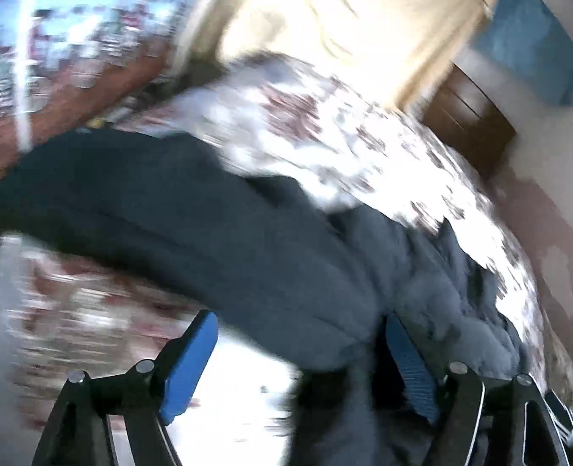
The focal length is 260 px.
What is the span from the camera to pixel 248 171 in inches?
12.19

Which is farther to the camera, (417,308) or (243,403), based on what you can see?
(417,308)

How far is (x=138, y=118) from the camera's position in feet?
0.94

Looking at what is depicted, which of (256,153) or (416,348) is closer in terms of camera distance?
(416,348)

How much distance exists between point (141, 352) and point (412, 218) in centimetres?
50.7

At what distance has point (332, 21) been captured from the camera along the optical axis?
2.728 feet

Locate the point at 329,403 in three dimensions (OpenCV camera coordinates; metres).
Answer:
(0.031, 0.130, 0.166)

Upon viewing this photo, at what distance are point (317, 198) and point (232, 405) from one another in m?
0.30

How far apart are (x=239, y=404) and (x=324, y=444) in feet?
0.23

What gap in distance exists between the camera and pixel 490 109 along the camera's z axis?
114.8 cm

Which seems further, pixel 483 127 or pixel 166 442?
pixel 483 127

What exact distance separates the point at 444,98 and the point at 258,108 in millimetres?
1422

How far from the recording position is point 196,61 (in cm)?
100.5

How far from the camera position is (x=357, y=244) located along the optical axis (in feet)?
0.93

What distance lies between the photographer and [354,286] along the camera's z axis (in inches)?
9.15

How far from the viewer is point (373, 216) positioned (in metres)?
0.34

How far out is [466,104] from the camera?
1.19 m

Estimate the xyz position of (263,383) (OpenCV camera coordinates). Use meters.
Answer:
(-0.017, 0.106, 0.161)

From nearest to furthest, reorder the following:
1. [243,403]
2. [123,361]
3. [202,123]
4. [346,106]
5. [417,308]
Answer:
[123,361] → [243,403] → [417,308] → [202,123] → [346,106]

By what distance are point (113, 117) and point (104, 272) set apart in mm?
937

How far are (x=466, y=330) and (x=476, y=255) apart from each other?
488 millimetres

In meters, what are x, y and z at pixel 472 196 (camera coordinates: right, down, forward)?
(0.796, -0.164, 0.904)

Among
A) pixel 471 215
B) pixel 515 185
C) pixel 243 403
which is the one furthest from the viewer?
pixel 515 185
